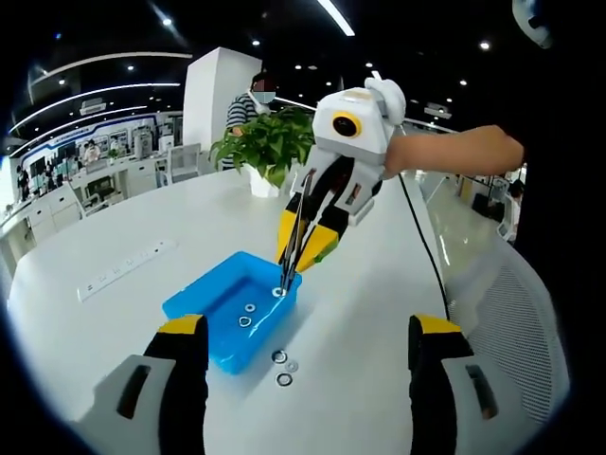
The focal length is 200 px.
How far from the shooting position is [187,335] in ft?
0.241

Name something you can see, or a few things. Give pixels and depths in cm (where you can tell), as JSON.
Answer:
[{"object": "thin steel tweezers", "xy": [293, 251], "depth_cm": 17.8}, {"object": "small washer", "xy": [280, 292]}]

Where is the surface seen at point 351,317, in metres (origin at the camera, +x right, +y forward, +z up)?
(0.068, 0.277, -0.135)

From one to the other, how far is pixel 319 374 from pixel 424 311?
21.3cm

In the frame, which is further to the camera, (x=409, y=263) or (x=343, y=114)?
(x=409, y=263)

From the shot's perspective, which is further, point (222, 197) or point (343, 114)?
point (222, 197)

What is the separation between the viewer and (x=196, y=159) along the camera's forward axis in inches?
86.47

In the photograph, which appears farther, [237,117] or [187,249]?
[237,117]

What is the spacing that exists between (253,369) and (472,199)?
18.275 feet

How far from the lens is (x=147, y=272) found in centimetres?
29.8

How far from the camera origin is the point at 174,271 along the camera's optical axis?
0.319 m

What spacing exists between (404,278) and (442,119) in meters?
6.365

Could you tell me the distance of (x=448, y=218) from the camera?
3.133 m

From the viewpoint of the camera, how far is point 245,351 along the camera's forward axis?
0.595 feet

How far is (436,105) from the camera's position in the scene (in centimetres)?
390.2

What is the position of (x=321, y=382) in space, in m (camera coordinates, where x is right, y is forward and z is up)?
(0.017, 0.180, -0.178)

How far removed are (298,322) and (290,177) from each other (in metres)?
0.887

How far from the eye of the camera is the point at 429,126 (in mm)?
4543
